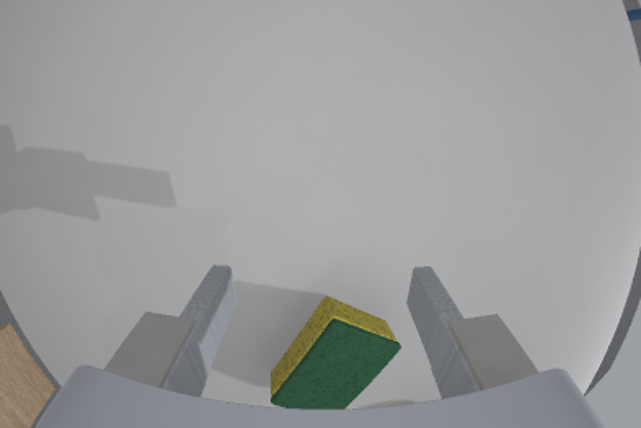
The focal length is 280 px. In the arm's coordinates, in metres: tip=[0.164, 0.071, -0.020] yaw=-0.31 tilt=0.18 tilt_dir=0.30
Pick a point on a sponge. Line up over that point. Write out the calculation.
Sponge: at (331, 358)
Going straight down, the gripper lands at: (306, 238)
Error right in the picture ≈ 0.011 m
Error up in the picture ≈ -0.070 m
Picture right, in the arm's axes = (cos(yaw), sin(yaw)) = (cos(-0.31), sin(-0.31)) = (0.952, -0.305)
Picture up, in the arm's axes = (-sin(yaw), cos(yaw)) = (0.305, 0.952)
Move = error right * picture right + error up * picture up = 0.011 * (0.952, -0.305) + (-0.070) * (0.305, 0.952) = (-0.011, -0.070) m
Target = tip + move = (0.164, 0.071) + (-0.011, -0.070) = (0.153, 0.001) m
Length of the move = sqrt((-0.011)^2 + (-0.070)^2) = 0.071 m
Lined up already (within 0.02 m)? 0.071 >= 0.02, so no
